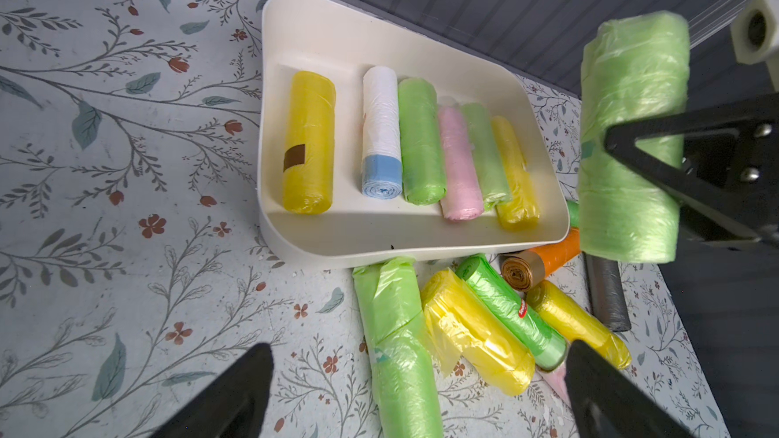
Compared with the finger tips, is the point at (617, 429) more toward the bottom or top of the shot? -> Bottom.
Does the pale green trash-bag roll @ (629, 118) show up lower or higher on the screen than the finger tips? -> Higher.
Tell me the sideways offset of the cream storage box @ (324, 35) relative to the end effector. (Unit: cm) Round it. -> left by 11
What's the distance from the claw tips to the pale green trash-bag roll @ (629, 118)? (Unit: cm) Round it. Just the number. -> 17
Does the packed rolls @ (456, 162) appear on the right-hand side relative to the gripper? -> Yes.
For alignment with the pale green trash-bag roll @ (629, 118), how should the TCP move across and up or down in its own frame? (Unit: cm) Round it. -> right by 12 and up by 5
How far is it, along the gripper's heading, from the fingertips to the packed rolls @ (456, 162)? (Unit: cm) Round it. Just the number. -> 27
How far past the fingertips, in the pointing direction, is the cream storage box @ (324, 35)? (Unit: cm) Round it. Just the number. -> 32
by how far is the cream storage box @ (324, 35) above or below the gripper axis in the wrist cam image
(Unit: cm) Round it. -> up by 8
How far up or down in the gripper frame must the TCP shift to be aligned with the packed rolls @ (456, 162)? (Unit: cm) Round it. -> down by 5
